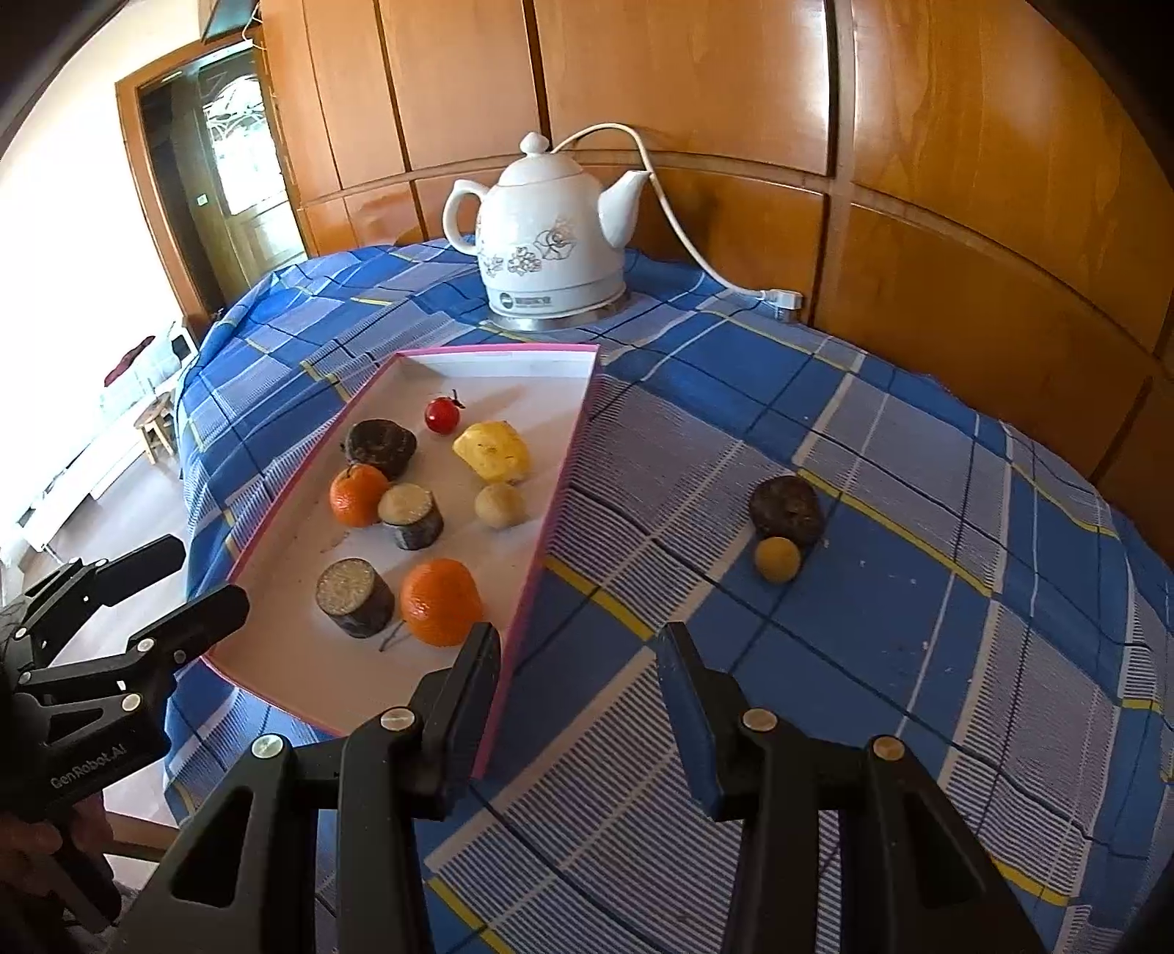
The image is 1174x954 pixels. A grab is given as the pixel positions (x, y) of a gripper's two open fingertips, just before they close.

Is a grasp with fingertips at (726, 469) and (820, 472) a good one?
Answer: No

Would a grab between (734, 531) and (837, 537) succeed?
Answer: Yes

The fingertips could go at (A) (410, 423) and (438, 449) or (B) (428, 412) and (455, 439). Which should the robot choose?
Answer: B

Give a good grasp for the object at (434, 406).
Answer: [[419, 423], [474, 423]]

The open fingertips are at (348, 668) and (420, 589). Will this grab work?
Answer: No

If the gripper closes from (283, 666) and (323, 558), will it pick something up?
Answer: No

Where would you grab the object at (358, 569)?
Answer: [[327, 642], [400, 570]]

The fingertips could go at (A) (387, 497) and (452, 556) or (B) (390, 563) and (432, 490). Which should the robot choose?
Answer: B

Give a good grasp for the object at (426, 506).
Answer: [[377, 547], [456, 503]]

